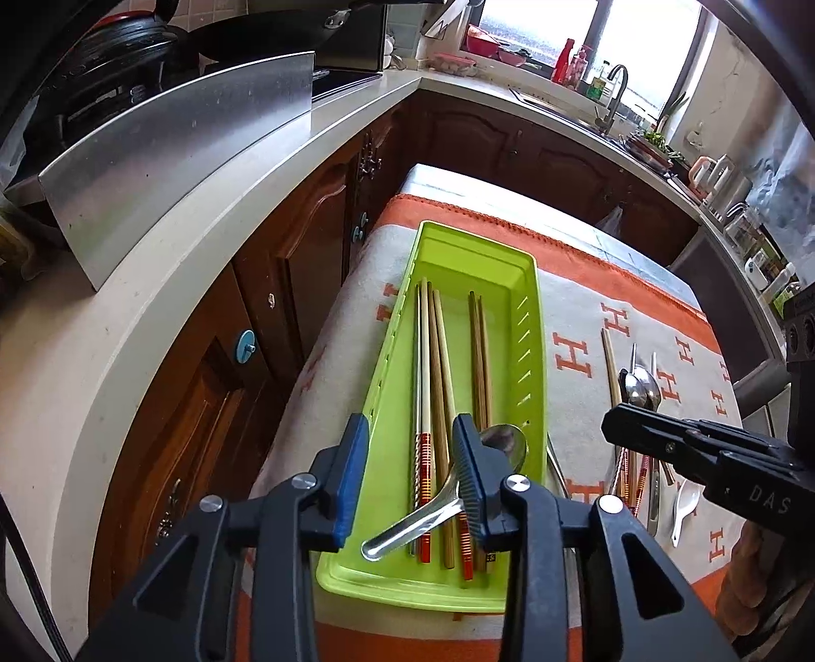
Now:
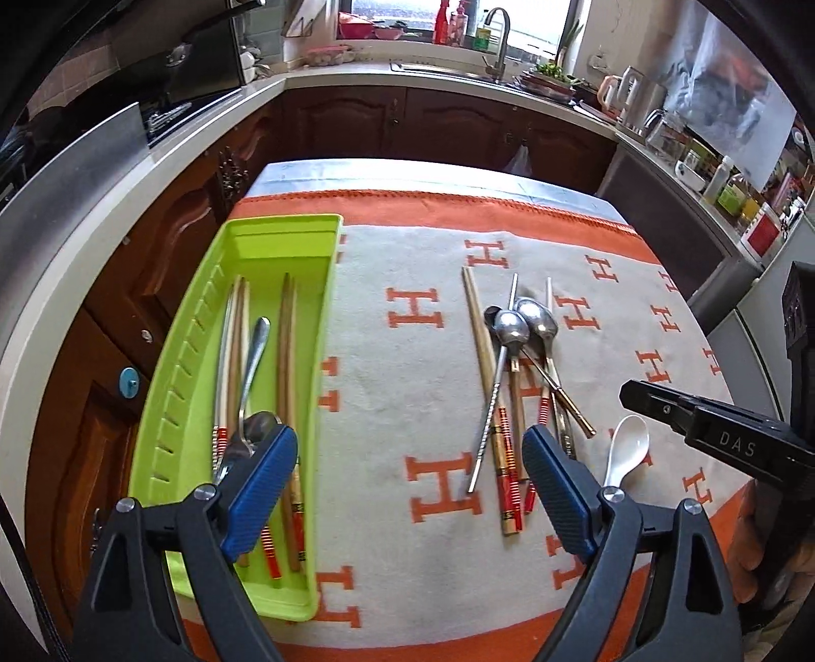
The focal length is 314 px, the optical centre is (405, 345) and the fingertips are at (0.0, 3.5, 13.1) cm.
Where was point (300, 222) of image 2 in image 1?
[490, 247]
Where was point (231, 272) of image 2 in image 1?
[416, 272]
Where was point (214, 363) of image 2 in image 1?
[408, 363]
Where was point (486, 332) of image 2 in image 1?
[618, 389]
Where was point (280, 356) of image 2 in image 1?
[477, 373]
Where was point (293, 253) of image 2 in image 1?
[476, 273]
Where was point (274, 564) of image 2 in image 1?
[468, 566]
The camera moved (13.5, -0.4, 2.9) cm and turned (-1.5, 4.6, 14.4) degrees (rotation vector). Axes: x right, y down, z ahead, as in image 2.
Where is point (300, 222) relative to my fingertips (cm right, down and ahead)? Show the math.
Match in image 1: (490, 247)
Lens distortion: too large to triangulate
Depth ≈ 26.1 cm
Right of the camera ≈ -9.6 cm
Down from the camera ≈ -11.3 cm
From the fingertips = (right, down, depth) - fingertips = (-9.6, -11.3, 26.1) - (0.0, 3.5, 13.1) = (-9.6, -14.8, 13.0) cm
Between the fingers? no
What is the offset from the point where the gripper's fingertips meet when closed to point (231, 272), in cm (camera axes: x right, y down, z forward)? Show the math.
Match in image 1: (416, 272)
Lens distortion: too large to triangulate
Depth ≈ 26.0 cm
Right of the camera ≈ -16.6 cm
Down from the camera ≈ -7.0 cm
From the fingertips = (right, down, depth) - fingertips = (-16.6, -7.0, 26.0) - (0.0, 3.5, 13.1) = (-16.6, -10.5, 12.9) cm
Between the fingers? no
